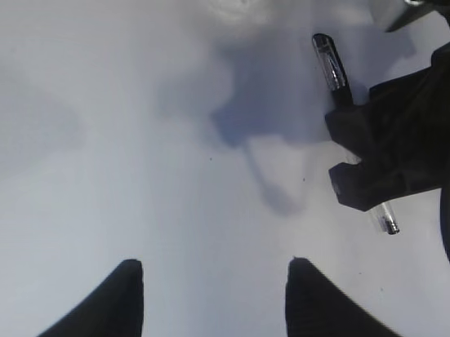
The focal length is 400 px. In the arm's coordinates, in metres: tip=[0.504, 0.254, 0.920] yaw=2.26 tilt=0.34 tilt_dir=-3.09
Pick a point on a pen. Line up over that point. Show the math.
Pen: at (331, 66)
Where the gripper would land: (166, 210)
Error right in the picture ~ 0.110 m
Error up in the picture ~ 0.096 m
Picture right, in the arm's axes = (cos(yaw), sin(yaw)) = (cos(2.26), sin(2.26)) = (-0.636, 0.772)
Picture up, in the arm's axes = (-sin(yaw), cos(yaw)) = (-0.772, -0.636)
Move = error right * picture right + error up * picture up = 0.110 * (-0.636, 0.772) + 0.096 * (-0.772, -0.636) = (-0.144, 0.024) m
Target = tip + move = (0.504, 0.254) + (-0.144, 0.024) = (0.360, 0.278) m
Length of the move = sqrt((-0.144)**2 + 0.024**2) = 0.146 m
Already lined up (within 0.02 m)? 0.146 >= 0.02, so no
